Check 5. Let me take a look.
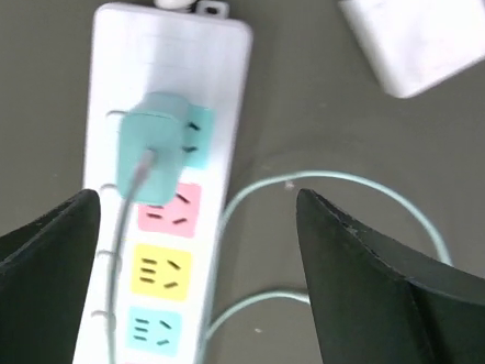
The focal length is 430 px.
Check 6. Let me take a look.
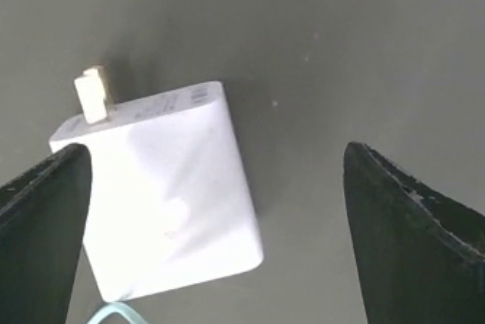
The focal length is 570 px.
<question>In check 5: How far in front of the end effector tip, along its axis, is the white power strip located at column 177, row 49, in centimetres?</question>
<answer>9.1 cm</answer>
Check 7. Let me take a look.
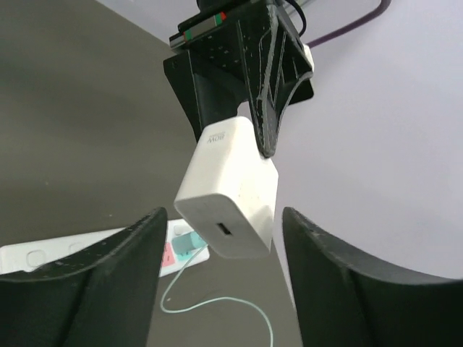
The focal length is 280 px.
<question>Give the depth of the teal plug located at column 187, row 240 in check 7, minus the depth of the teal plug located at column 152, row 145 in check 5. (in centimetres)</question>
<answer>24.4 cm</answer>
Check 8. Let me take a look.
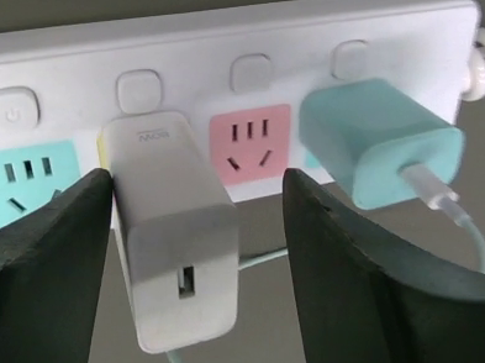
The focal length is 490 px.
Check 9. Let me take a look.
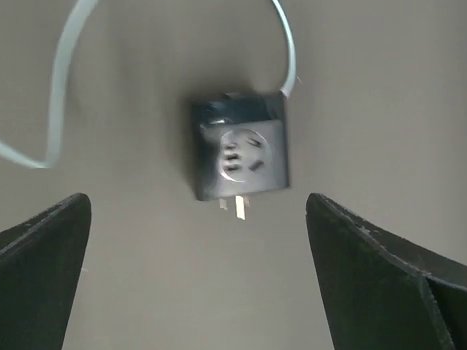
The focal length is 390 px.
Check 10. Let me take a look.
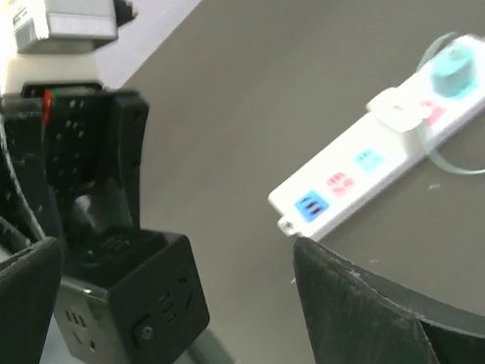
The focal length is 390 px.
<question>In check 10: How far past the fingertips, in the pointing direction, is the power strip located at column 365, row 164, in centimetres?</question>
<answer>22.8 cm</answer>
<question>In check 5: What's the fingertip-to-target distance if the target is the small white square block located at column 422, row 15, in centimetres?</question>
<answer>13.8 cm</answer>
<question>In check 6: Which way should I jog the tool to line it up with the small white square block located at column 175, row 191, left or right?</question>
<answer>left</answer>
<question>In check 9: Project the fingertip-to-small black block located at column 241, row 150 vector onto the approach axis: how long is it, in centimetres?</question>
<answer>7.1 cm</answer>
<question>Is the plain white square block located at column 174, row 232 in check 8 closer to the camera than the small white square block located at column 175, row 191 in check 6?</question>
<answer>yes</answer>
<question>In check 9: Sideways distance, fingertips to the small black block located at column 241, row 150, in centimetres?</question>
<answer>right 2.4 cm</answer>
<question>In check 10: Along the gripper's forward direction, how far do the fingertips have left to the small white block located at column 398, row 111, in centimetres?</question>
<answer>23.4 cm</answer>
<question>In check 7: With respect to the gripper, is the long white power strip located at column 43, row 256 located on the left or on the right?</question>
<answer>left</answer>
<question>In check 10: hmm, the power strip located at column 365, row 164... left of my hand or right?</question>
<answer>right</answer>
